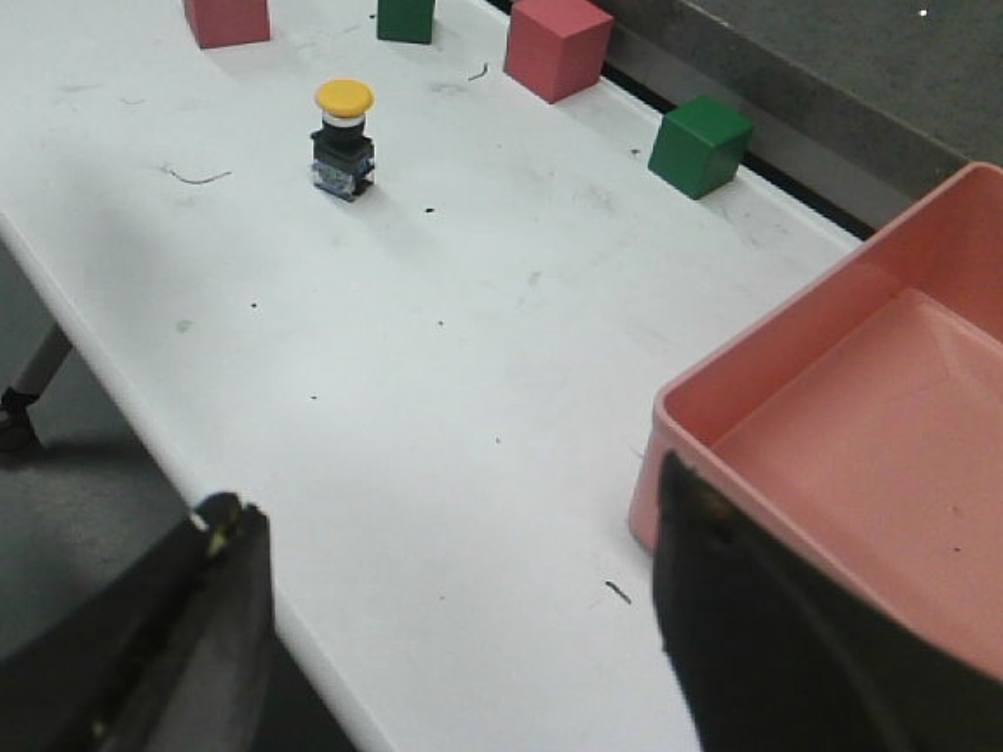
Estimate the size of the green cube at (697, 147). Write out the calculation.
Real span ≈ 6.8 cm
Endpoints: (680, 189), (717, 103)
Span in the image = √((717 - 680)² + (189 - 103)²) = 94 px
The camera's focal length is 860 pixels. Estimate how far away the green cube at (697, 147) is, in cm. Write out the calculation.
Depth = focal length · real span / span in the image = 860 · 6.8 / 94 = 62.2 cm
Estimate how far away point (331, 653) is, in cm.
39.4
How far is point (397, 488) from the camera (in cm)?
45.5
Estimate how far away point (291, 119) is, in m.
0.67
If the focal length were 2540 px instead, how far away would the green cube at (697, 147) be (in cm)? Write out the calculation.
Depth = focal length · real span / span in the image = 2540 · 6.8 / 94 = 183.7 cm
